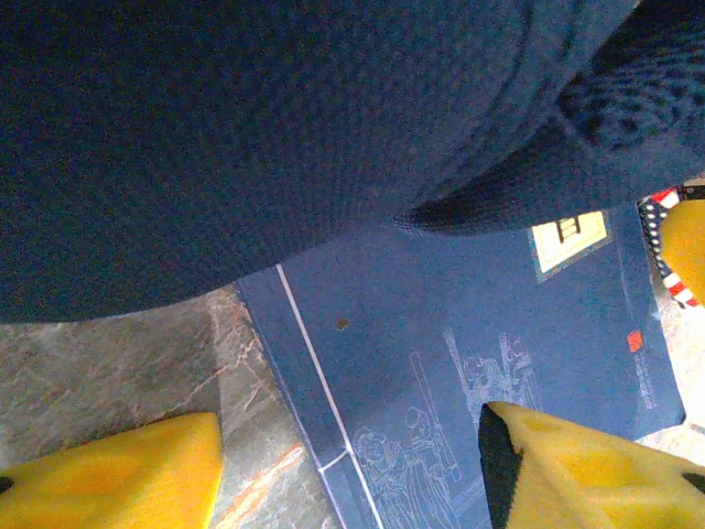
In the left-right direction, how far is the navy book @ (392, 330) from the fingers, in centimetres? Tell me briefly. 1.0 centimeters to the right, approximately.
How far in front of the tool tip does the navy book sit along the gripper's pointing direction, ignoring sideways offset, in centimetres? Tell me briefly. 2.6 centimeters.
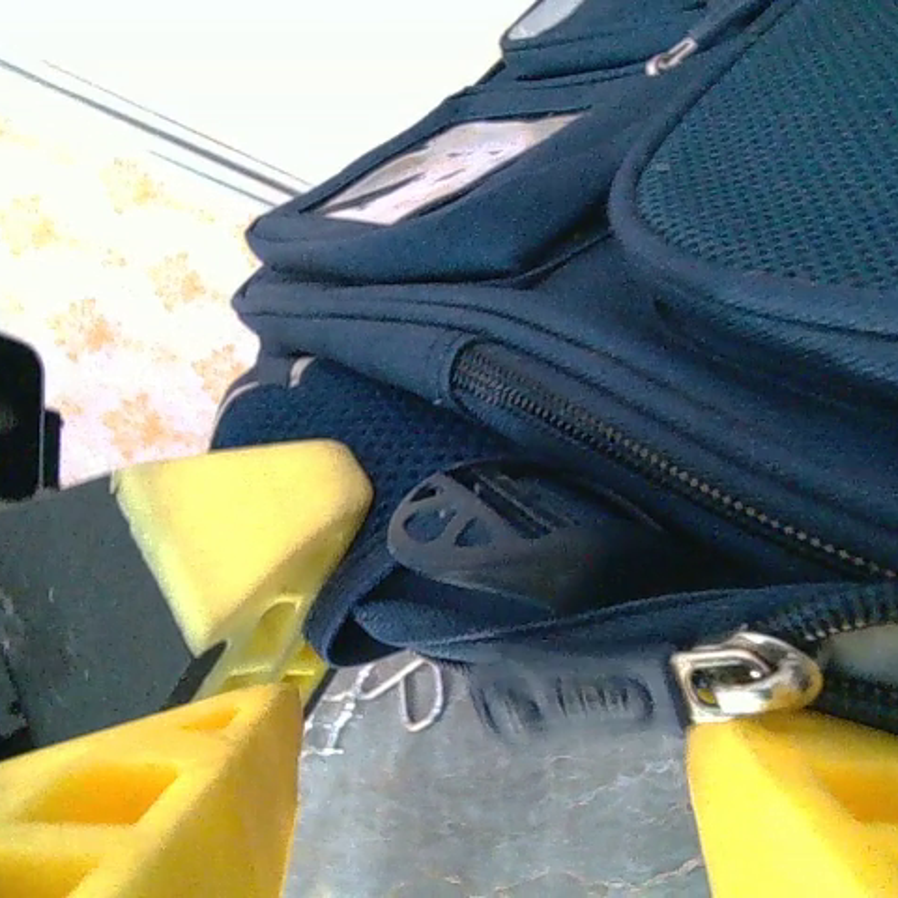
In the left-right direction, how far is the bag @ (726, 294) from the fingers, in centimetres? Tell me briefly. 2.9 centimeters to the right, approximately.
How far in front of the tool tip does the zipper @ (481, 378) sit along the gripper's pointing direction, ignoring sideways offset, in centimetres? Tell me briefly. 3.8 centimeters.
